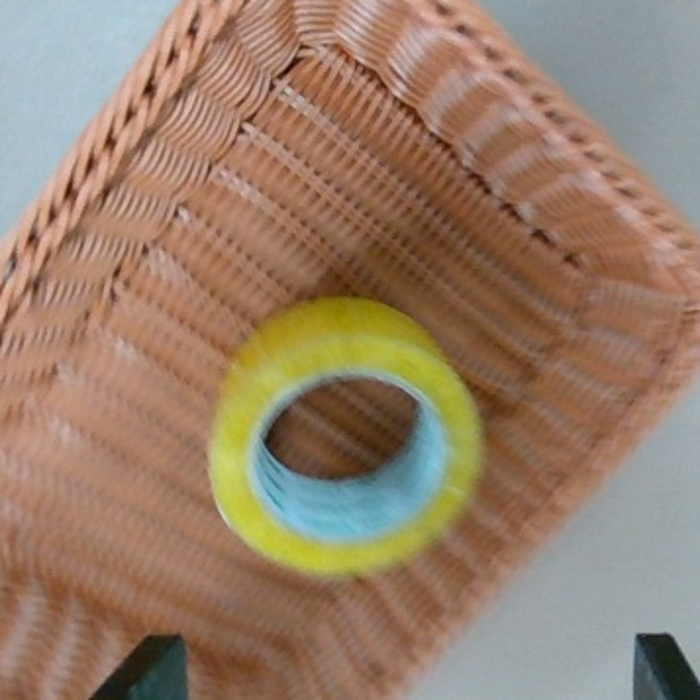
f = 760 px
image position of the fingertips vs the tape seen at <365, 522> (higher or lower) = lower
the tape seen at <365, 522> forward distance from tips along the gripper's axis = 17.4 cm
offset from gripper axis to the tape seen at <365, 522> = left by 3.3 cm and down by 2.4 cm
